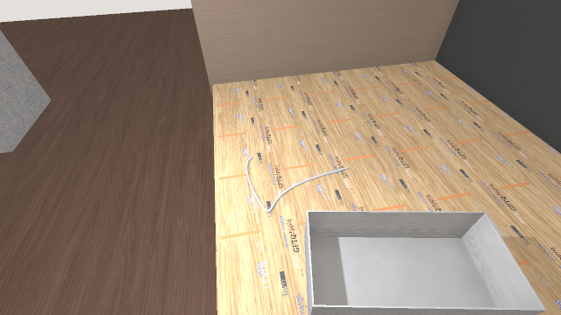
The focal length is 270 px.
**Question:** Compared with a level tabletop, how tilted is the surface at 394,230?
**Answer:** About 90°

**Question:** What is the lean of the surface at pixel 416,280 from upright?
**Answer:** About 90°

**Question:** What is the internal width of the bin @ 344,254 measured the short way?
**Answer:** About 14.9 centimeters

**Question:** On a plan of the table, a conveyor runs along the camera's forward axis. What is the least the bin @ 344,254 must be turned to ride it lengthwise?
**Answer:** About 88°

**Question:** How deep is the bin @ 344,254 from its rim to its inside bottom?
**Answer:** About 8.9 centimeters

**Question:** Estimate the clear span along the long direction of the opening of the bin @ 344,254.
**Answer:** About 30.4 centimeters

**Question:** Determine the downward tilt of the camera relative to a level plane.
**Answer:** About 45°

